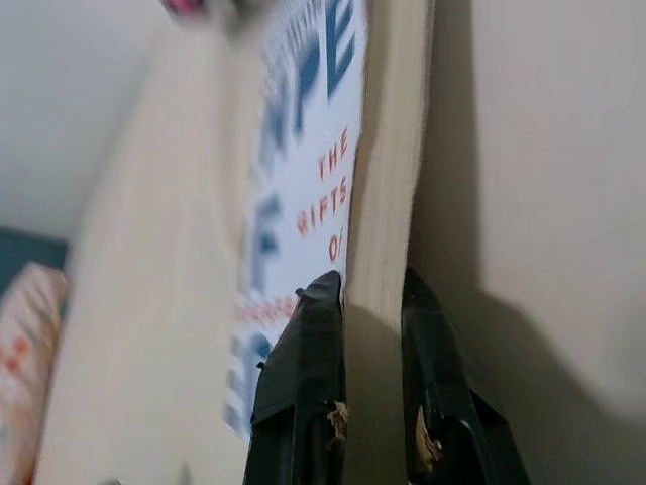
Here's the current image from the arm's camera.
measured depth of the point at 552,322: 8.2 centimetres
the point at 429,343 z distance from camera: 7.2 centimetres
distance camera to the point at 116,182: 71.9 centimetres
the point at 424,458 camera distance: 6.6 centimetres
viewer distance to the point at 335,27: 13.2 centimetres
